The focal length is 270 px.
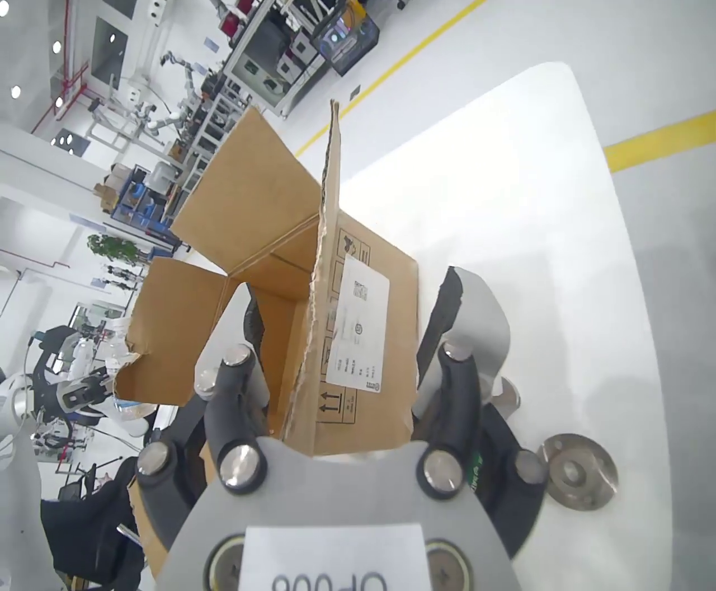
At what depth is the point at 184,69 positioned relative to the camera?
4452 mm

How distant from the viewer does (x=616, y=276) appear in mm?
215

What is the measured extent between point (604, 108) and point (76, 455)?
6.15m

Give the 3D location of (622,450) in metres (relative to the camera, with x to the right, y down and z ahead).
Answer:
(0.211, 0.121, 0.177)

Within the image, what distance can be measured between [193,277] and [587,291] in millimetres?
522

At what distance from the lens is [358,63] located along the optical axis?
2.43 metres

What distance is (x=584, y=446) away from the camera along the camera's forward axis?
0.19 m

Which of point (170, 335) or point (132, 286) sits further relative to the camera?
point (132, 286)

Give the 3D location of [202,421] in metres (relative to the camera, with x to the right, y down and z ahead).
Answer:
(-0.044, 0.042, 0.083)

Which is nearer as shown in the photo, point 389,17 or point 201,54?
point 389,17

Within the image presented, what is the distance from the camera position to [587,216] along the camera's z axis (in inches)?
9.63

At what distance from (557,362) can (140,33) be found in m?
7.42

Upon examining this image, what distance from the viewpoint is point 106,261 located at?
5.20m

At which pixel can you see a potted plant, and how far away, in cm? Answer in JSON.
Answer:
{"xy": [116, 248], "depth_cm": 497.3}

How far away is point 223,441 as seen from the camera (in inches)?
2.55

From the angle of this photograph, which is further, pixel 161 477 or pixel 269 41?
pixel 269 41

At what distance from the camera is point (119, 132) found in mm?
4711

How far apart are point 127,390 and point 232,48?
3.97 metres
